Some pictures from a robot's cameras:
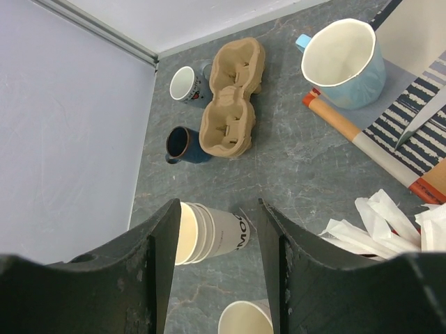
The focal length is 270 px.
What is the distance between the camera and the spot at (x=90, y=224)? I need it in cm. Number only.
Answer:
71.2
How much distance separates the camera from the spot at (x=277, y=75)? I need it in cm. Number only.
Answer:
49.7
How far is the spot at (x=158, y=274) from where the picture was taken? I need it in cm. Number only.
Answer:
9.9
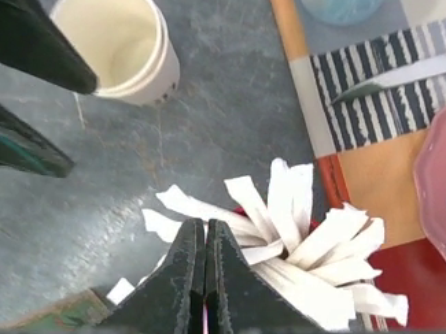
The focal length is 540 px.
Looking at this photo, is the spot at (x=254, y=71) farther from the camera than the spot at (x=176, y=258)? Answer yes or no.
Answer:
yes
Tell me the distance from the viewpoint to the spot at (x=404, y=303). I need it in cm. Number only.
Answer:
27.5
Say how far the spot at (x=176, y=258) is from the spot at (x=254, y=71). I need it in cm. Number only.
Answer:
41.0
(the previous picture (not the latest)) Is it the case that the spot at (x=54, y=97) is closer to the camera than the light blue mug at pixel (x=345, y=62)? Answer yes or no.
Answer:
no
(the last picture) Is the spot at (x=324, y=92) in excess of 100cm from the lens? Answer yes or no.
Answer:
no
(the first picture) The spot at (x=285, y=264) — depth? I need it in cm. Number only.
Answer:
8.6
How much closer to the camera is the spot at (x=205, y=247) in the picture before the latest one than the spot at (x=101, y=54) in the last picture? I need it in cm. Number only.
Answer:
9.1
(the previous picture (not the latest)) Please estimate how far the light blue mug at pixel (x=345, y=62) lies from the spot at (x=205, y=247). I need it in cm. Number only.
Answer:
32.2
